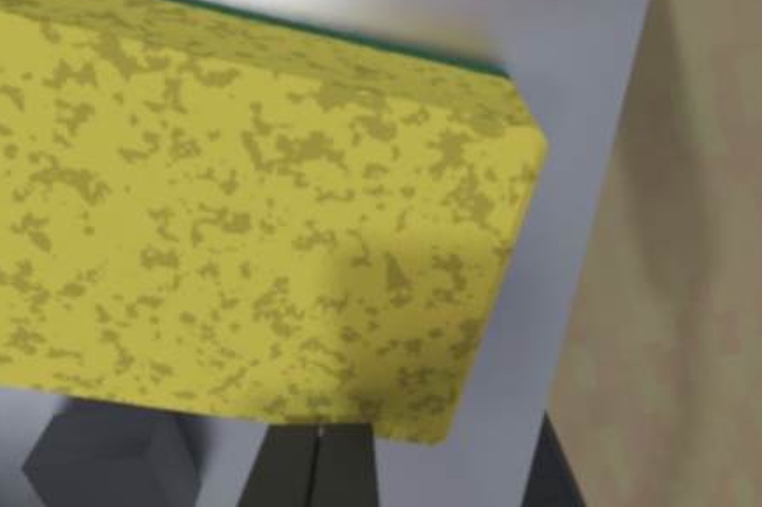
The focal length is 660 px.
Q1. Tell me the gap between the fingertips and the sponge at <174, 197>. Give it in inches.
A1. 2.0 in

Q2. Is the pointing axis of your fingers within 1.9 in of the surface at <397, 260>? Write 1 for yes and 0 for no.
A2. 1

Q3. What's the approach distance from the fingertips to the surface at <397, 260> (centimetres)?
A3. 1.1 cm

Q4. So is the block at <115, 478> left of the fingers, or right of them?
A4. left

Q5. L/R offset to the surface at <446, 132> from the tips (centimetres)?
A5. 2.1 cm to the right

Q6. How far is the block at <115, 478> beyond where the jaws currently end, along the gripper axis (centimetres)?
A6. 2.9 cm

